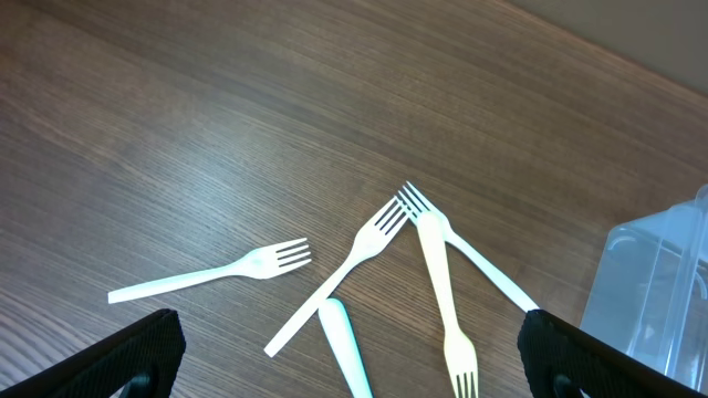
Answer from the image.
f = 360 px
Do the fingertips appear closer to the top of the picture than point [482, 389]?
yep
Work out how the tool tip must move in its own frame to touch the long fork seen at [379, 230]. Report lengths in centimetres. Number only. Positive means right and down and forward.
[2.3, 9.7, 21.1]
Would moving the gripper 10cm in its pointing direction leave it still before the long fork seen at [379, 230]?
yep
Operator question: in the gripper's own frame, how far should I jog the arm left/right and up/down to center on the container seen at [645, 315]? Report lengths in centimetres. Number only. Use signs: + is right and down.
[21.5, 12.0]
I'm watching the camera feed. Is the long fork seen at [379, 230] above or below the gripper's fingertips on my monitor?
above
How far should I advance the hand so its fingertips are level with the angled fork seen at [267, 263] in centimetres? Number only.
18.2
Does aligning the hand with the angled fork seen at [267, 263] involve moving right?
nope
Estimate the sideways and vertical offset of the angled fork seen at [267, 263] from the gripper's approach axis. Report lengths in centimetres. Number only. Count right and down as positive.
[-7.5, 11.3]
